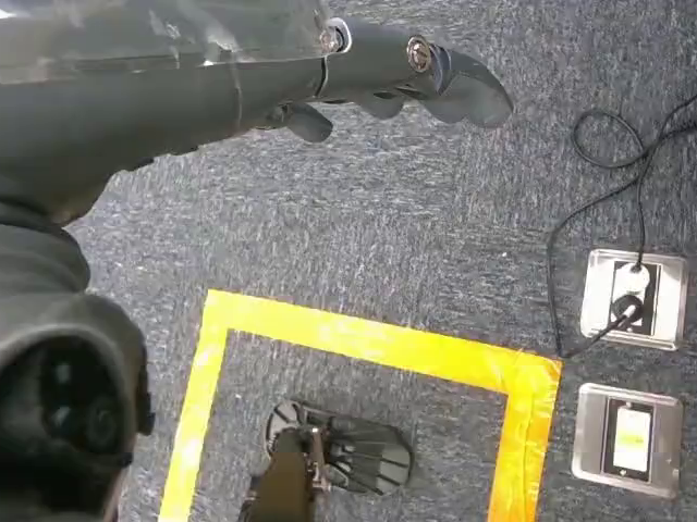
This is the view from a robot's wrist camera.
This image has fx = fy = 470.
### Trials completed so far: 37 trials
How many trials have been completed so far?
A total of 37 trials have been completed so far.

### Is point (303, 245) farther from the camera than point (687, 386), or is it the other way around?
point (303, 245)

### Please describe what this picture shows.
The picture shows dark robotic parts above a grey carpeted floor marked with yellow tape, with two metal-framed floor fittings and a black cable at the right.

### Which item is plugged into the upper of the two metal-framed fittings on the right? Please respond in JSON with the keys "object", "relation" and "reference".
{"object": "black cable", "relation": "plugged into", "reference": "upper metal-framed fitting"}

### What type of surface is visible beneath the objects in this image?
The surface is a floor covered with grey carpet.

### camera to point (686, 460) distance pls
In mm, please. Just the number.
499

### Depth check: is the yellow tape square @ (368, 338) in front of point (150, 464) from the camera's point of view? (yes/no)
yes

